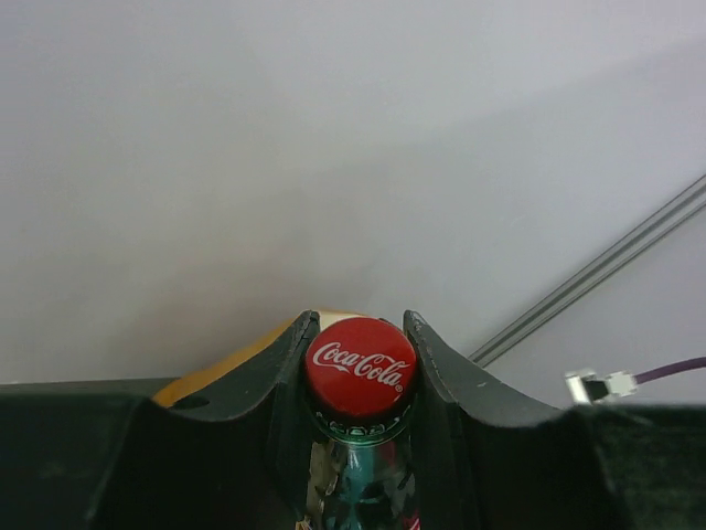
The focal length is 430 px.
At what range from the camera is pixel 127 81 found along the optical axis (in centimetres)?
27.8

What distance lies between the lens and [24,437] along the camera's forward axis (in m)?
0.034

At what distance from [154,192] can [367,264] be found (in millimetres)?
257

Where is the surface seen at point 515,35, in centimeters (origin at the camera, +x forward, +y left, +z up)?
(34.5, -12.7, 18.6)

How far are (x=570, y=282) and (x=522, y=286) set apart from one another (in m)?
0.101

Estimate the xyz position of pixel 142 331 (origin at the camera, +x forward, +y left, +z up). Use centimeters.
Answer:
(48.6, 24.5, -7.5)

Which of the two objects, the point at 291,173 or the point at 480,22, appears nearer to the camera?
the point at 480,22

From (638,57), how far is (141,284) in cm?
52.8

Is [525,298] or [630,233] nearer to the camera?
[630,233]

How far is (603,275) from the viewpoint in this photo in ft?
2.353

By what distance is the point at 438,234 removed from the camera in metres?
0.527

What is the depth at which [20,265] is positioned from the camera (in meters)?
0.360

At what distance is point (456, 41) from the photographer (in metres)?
0.332

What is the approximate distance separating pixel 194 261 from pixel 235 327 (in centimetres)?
14.0

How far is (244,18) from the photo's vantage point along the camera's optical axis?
0.272 meters

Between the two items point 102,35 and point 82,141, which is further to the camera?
point 82,141

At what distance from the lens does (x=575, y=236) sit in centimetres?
64.6
